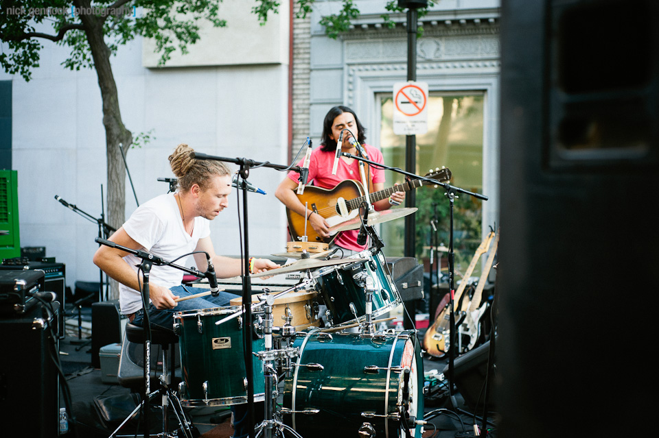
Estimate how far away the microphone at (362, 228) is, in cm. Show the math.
Edge pixels: (364, 205), (361, 245)
Physical size parallel to the image plane ≈ 26.2 cm
Size in the image = √((364 - 361)² + (245 - 205)²) = 40 px
Focal length ≈ 580 px
Depth = focal length × physical size / size in the image = 580 × 26.2 / 40 = 379.9 cm
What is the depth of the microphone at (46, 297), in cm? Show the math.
Edge pixels: (32, 295), (56, 297)
Physical size parallel to the image plane ≈ 12.0 cm
Size in the image = √((56 - 32)² + (297 - 295)²) = 24 px
Depth = focal length × physical size / size in the image = 580 × 12.0 / 24 = 290.0 cm
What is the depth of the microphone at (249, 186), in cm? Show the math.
Edge pixels: (234, 174), (265, 194)
Physical size parallel to the image plane ≈ 19.0 cm
Size in the image = √((265 - 234)² + (194 - 174)²) = 37 px
Depth = focal length × physical size / size in the image = 580 × 19.0 / 37 = 297.8 cm
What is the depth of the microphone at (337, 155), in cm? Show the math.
Edge pixels: (342, 130), (334, 174)
Physical size parallel to the image plane ≈ 33.2 cm
Size in the image = √((342 - 334)² + (174 - 130)²) = 45 px
Depth = focal length × physical size / size in the image = 580 × 33.2 / 45 = 427.9 cm
